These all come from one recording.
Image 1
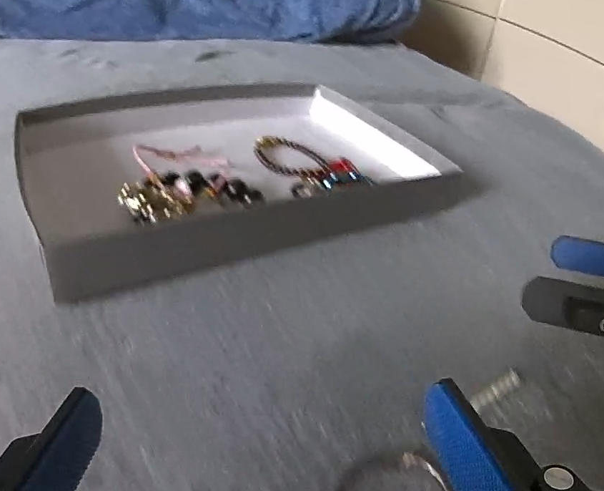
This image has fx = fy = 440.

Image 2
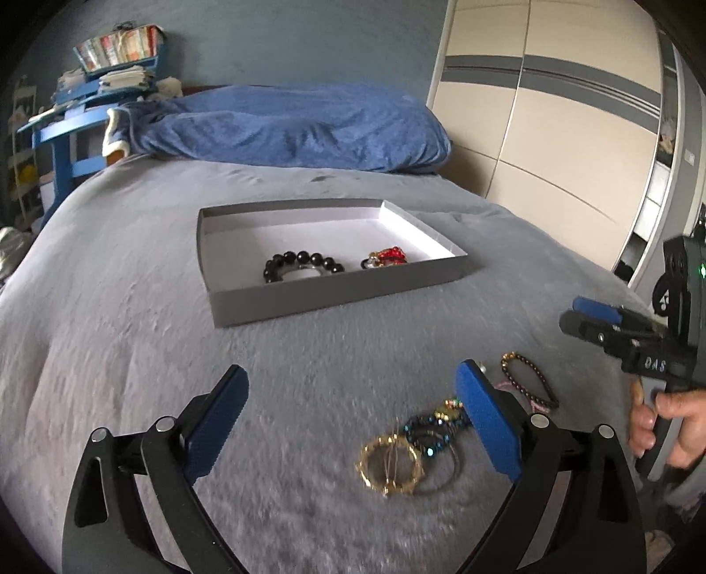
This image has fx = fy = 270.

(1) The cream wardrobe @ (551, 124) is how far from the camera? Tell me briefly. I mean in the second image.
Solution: Close to 36.9 inches.
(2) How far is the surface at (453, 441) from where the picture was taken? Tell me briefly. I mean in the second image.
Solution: Somewhere near 5.9 inches.
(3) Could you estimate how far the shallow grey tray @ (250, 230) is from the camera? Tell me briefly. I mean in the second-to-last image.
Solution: Approximately 8.9 inches.
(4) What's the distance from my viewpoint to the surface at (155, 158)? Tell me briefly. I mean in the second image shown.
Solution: Roughly 26.3 inches from the viewpoint.
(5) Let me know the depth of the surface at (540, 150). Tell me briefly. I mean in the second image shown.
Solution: 41.4 inches or so.
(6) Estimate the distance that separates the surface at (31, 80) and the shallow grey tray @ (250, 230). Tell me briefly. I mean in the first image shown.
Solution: Around 17.3 inches.
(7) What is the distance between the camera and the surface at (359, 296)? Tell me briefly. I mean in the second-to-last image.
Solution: Somewhere near 9.2 inches.
